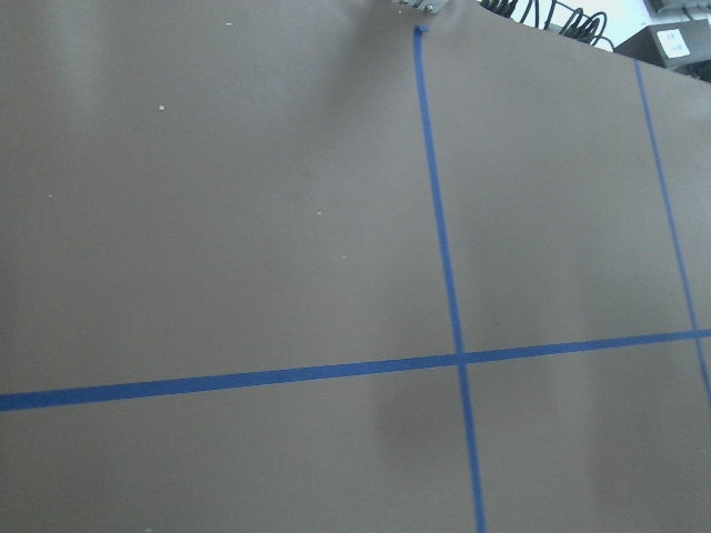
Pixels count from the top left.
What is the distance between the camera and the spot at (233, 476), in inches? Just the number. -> 14.7
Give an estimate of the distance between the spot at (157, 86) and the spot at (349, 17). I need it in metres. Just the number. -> 0.217
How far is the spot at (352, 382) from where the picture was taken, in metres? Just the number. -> 0.436
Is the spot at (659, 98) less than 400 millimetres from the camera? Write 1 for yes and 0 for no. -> 0
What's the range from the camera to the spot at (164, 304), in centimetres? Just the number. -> 37.5
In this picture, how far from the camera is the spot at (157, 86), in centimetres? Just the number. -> 40.8
